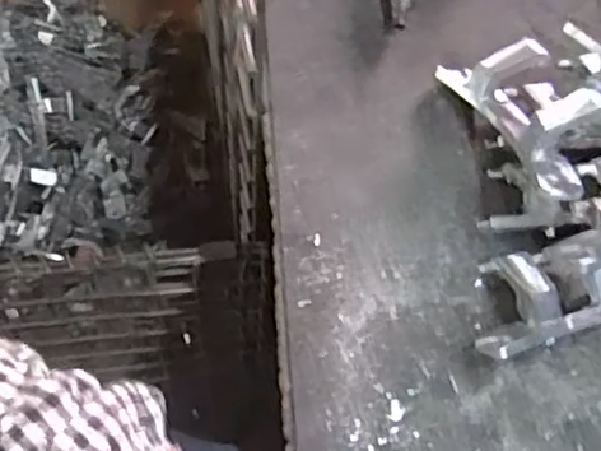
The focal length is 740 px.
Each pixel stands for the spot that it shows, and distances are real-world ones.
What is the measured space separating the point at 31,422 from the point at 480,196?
1.076ft

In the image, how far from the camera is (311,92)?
53.9cm

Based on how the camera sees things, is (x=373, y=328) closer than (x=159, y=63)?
Yes

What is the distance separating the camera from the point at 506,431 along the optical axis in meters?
0.445

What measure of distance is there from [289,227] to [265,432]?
0.476 m

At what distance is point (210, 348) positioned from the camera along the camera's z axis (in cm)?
92.1

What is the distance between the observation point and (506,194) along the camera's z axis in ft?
1.670

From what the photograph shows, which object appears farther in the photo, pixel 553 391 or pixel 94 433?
pixel 553 391

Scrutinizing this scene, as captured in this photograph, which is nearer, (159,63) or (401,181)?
(401,181)

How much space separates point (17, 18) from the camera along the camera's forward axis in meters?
1.065

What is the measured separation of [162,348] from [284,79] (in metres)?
0.483

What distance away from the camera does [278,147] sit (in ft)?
1.739

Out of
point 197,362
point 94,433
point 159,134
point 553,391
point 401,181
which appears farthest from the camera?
point 159,134

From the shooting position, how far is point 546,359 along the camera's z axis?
1.521 feet

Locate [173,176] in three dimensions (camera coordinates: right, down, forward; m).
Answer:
(-0.185, -0.071, 1.067)

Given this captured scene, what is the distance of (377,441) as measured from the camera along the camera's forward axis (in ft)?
1.449

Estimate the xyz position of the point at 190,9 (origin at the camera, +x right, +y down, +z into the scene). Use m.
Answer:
(-0.187, -0.368, 1.235)

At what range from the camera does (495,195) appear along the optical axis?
1.677 ft

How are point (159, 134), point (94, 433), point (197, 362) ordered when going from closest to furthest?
point (94, 433) → point (197, 362) → point (159, 134)

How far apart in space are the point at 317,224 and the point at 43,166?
0.570 m

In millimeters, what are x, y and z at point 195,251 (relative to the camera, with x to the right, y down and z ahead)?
(-101, 25, 707)

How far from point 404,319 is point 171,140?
2.305 feet

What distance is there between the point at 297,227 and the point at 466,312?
119 millimetres
